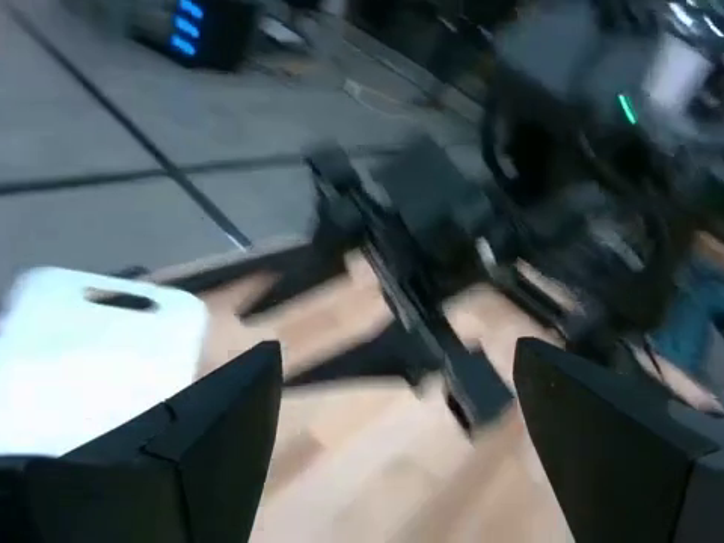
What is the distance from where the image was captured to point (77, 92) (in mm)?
2495

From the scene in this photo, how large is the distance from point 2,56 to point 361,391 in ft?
9.642

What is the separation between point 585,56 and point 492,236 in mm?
87

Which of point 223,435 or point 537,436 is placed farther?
point 537,436

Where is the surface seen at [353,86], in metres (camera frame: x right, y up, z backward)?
(-0.079, 1.703, -4.514)

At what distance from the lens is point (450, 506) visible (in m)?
0.463

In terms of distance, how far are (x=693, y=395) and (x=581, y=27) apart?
2.555 feet

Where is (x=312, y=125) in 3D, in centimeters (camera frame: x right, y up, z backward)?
(-34.6, 102.1, -343.5)

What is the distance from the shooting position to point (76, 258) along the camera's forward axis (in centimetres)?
163.8

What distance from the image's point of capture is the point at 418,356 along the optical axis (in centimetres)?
23.6

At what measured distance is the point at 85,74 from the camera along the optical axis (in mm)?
2686

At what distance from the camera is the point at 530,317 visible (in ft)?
2.631

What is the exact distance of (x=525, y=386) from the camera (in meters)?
0.100

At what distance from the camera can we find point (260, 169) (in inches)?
104.68

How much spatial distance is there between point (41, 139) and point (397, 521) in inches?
90.64

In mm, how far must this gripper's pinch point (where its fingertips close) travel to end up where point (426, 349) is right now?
130

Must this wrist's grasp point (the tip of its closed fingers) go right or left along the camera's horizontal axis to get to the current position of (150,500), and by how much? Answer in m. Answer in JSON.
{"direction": "left", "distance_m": 0.031}

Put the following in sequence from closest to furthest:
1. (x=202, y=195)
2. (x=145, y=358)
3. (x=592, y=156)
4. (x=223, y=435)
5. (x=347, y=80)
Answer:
(x=223, y=435)
(x=592, y=156)
(x=145, y=358)
(x=202, y=195)
(x=347, y=80)

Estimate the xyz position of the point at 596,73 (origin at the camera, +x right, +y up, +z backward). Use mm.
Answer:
(100, 85, -211)

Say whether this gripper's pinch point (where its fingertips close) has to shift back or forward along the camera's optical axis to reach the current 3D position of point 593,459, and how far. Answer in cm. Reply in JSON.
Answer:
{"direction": "back", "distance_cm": 3.2}

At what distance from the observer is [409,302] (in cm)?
24.8

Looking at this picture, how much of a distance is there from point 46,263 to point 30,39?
1926mm

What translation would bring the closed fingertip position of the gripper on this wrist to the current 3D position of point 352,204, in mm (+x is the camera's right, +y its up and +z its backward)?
(-14, 56, -155)

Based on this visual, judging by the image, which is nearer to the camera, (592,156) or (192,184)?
(592,156)

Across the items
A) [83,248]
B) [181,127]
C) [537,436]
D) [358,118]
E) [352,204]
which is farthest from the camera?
[358,118]

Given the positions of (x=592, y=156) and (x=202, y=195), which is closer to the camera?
(x=592, y=156)

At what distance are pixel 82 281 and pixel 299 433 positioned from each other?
23.4 cm
